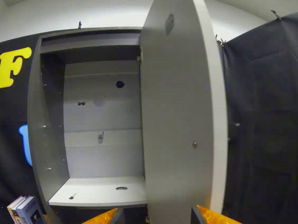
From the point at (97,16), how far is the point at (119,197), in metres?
1.220 metres.
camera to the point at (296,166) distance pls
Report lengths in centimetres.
57.7 centimetres.
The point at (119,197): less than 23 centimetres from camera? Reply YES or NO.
NO.
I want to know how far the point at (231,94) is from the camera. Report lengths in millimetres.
1093 millimetres.
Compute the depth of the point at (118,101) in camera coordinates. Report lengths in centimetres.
72.6 centimetres.
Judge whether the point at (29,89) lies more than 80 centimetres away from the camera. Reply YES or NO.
NO.
